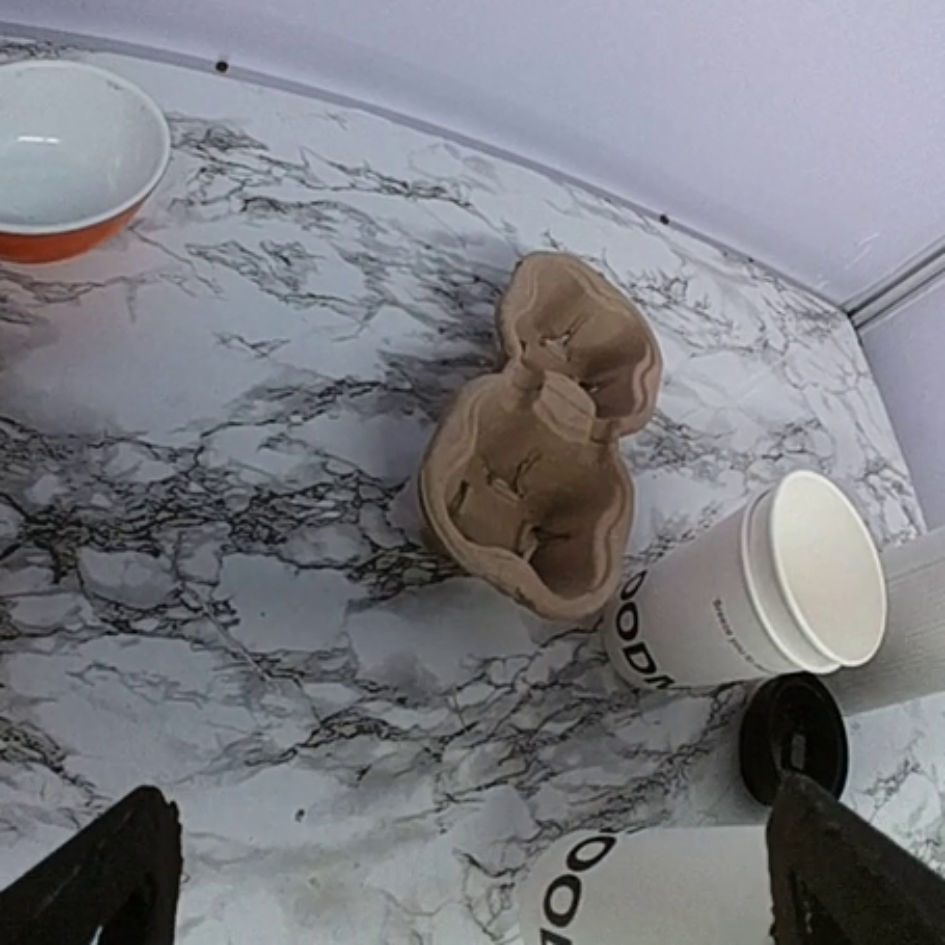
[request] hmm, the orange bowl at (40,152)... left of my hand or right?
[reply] Left
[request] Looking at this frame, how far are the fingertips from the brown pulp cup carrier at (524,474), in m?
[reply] 0.265 m
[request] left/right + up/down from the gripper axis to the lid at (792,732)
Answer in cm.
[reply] 20.0 cm right, 21.9 cm down
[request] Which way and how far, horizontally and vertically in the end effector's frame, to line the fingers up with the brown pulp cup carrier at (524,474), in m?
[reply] 0.028 m right, 0.063 m down
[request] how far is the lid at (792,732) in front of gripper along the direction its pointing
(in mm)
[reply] 215 mm
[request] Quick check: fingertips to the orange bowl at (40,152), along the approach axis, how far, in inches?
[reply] 9.9 in
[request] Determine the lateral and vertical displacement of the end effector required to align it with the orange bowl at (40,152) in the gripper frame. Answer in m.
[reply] 0.209 m left, 0.111 m up
